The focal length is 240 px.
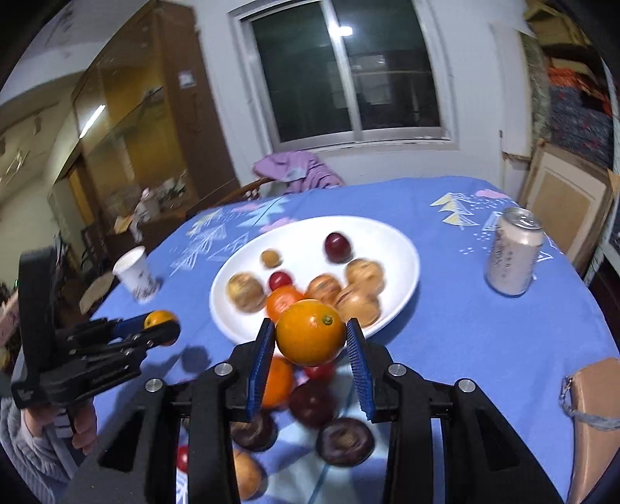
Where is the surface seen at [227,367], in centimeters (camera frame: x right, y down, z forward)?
(-3.0, 3.6, 7.4)

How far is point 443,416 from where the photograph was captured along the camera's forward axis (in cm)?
5.9

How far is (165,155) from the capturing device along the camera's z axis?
1.07m

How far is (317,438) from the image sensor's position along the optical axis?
139mm

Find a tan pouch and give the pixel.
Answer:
(593, 419)

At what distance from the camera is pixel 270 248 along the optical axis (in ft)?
1.23

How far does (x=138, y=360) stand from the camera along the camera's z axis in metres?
0.13

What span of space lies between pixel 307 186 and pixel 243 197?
0.36 m

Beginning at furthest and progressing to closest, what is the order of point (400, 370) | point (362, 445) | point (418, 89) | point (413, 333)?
point (418, 89), point (413, 333), point (362, 445), point (400, 370)

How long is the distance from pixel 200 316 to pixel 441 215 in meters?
0.42

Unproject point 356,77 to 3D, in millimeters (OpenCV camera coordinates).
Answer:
(259, -1077, 1046)

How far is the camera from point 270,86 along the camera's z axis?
1205 millimetres

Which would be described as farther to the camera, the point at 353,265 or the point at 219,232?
the point at 219,232

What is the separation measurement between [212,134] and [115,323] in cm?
138.2

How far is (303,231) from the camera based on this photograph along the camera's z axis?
387mm

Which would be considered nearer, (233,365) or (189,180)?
(233,365)

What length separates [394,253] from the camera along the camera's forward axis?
296 mm

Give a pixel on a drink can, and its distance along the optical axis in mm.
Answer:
(514, 252), 183 mm

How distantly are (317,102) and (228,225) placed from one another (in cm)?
114.5
